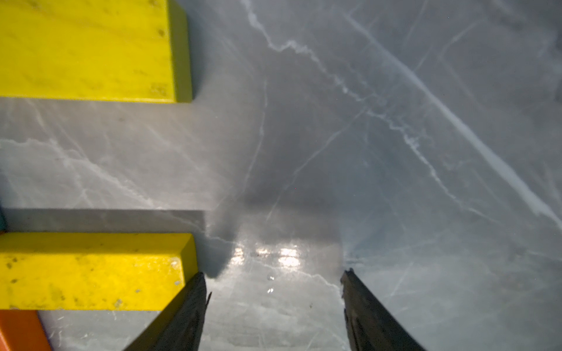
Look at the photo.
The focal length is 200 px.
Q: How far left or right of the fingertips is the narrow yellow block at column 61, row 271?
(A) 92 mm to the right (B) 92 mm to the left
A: (B) 92 mm to the left
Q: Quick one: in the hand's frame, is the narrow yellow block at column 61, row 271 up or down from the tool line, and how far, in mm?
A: 15 mm up
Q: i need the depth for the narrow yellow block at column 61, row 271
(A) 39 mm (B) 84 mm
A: (B) 84 mm
